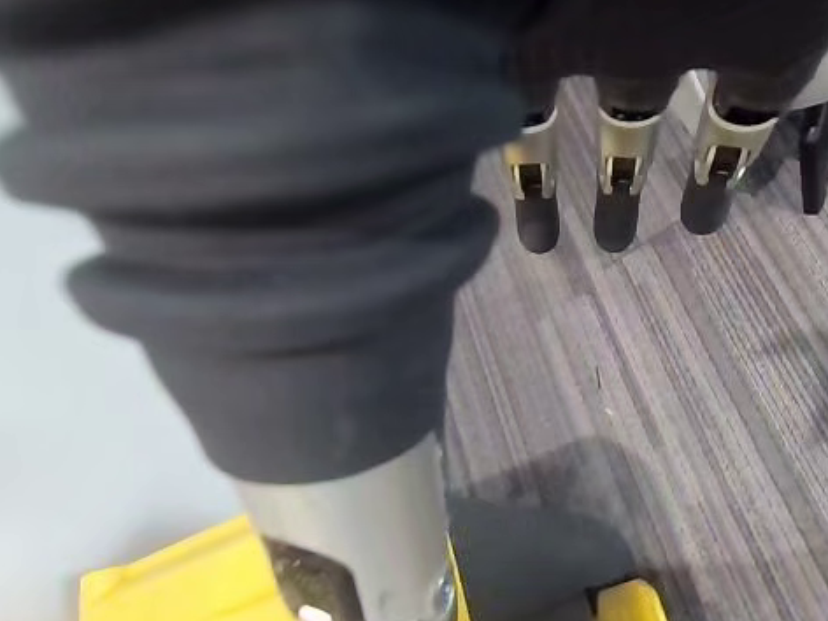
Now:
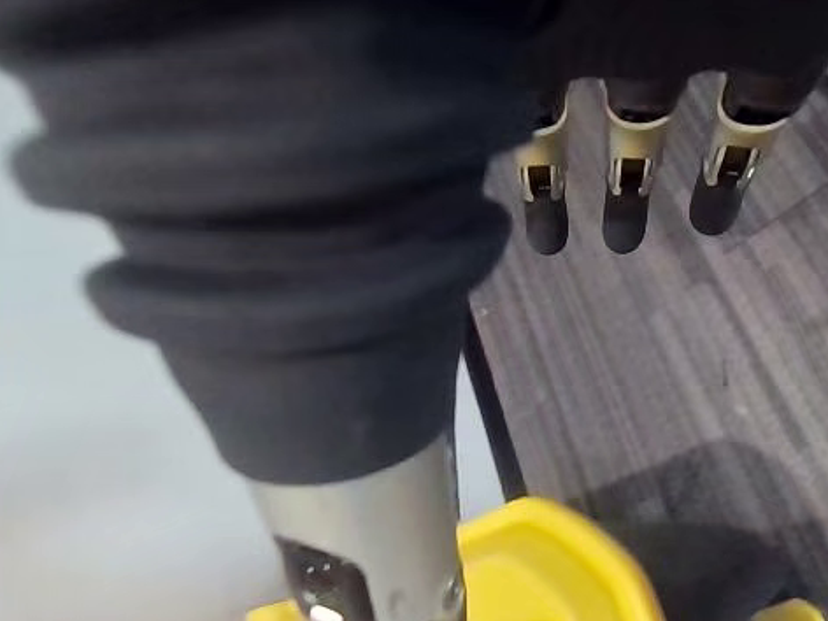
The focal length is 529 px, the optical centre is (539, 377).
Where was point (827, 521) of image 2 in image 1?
[675, 513]
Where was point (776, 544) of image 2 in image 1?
[633, 533]
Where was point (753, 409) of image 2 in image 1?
[619, 412]
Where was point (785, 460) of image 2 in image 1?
[642, 458]
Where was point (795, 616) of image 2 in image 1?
[637, 595]
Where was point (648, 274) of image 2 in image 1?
[537, 283]
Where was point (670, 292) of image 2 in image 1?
[556, 302]
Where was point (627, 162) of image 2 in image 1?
on the gripper
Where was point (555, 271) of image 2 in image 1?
hidden
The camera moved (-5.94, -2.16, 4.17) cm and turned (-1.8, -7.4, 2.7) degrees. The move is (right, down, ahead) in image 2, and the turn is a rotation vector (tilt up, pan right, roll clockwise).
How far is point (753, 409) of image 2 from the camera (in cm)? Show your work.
Same point in image 1: (619, 412)
Lens distortion: small
Without the rotation = (619, 412) rotated by (1.8, 7.4, -2.7) degrees = (692, 391)
Shift in x = 692 - 753 = -61 px
Pixels from centre = 692 - 539 = 153 px
Depth = (focal length · move right - pixels from centre · move ahead) / shift = (529 · (-5.94) - 153 · 4.17) / (-61) = (-3142.26 - 638.01) / (-61) = -3780.27 / (-61) = 62.0 cm
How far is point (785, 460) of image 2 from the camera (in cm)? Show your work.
Same point in image 1: (642, 458)
Lens distortion: small
Without the rotation = (642, 458) rotated by (1.8, 7.4, -2.7) degrees = (718, 437)
Shift in x = 718 - 785 = -67 px
Pixels from centre = 718 - 539 = 179 px
Depth = (focal length · move right - pixels from centre · move ahead) / shift = (529 · (-5.94) - 179 · 4.17) / (-67) = (-3142.26 - 746.43) / (-67) = -3888.69 / (-67) = 58.0 cm
